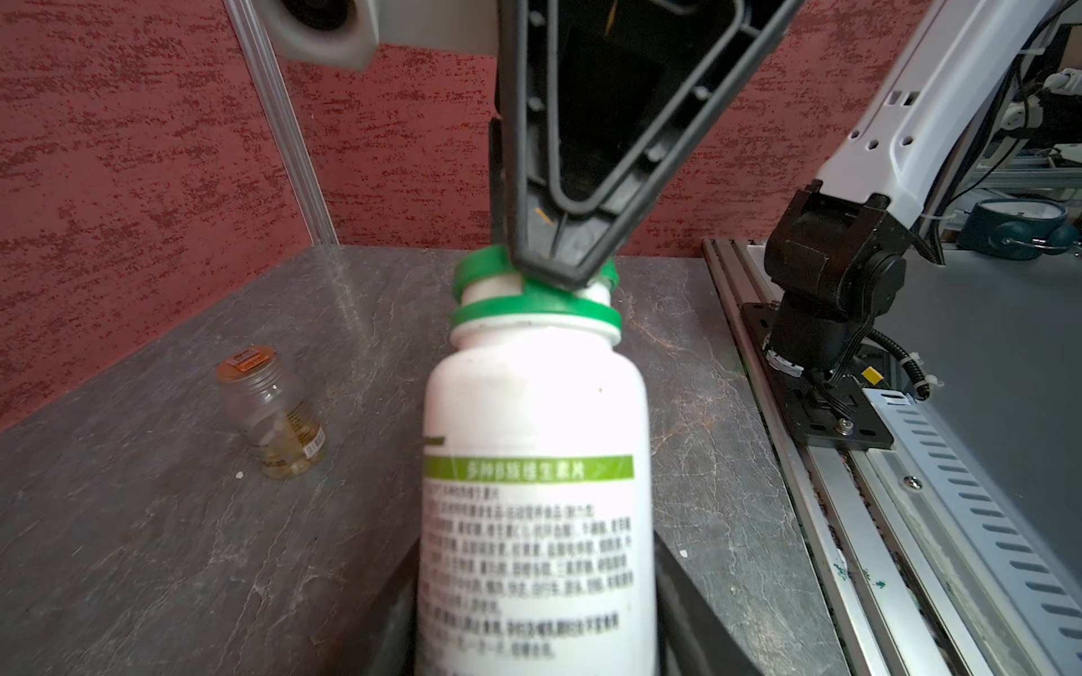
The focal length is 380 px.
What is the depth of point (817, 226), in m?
0.293
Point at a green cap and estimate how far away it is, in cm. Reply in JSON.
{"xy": [486, 263], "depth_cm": 8.0}
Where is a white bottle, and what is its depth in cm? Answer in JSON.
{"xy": [535, 583], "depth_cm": 6.2}
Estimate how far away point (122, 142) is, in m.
0.464
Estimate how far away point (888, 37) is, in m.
0.473
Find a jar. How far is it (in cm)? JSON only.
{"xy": [268, 409], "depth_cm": 27.7}
